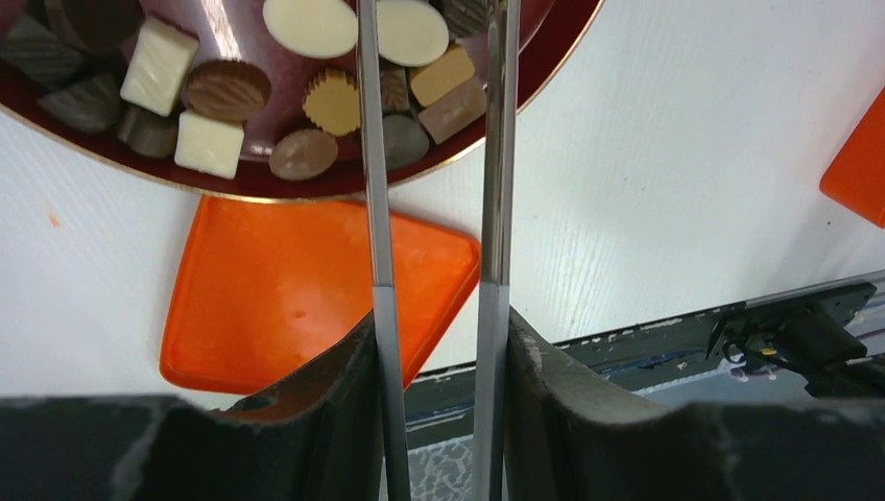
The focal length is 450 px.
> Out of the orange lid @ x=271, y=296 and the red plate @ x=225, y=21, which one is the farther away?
the orange lid
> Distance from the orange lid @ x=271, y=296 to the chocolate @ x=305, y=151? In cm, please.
12 cm
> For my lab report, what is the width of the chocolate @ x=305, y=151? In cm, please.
3 cm
